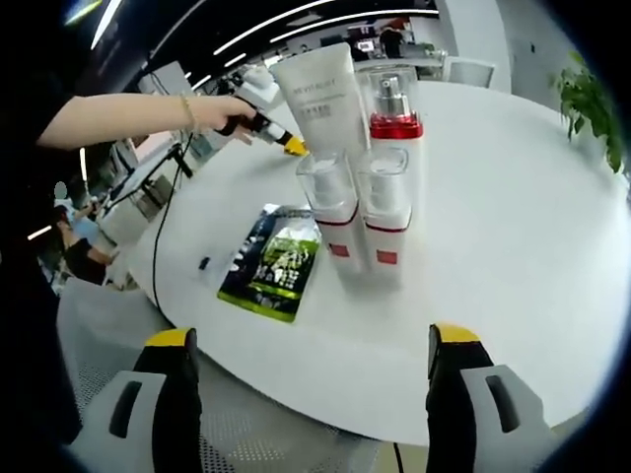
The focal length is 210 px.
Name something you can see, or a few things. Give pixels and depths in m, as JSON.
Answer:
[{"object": "green sachet", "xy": [272, 262], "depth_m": 0.242}, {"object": "tube", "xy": [320, 100], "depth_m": 0.125}]

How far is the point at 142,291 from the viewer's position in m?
0.32

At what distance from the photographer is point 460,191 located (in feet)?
0.72

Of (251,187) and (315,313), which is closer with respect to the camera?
(315,313)

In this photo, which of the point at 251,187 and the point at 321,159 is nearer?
the point at 321,159

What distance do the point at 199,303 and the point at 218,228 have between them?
0.14m

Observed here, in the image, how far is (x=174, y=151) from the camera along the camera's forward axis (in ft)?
1.92

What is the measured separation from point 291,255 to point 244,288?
0.07m

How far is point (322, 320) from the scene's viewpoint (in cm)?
18.2

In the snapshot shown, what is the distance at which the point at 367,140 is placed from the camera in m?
0.14

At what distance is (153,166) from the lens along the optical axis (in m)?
0.53

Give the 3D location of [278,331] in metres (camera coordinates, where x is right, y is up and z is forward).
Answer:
(-0.032, -0.091, 0.187)

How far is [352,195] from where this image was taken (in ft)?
0.44

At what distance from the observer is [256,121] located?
33.5cm

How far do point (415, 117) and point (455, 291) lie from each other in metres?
0.15

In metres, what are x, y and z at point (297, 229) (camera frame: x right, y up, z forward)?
(-0.019, 0.012, 0.266)

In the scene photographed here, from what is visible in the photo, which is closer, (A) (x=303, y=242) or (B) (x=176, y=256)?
(A) (x=303, y=242)

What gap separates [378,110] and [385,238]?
0.09m
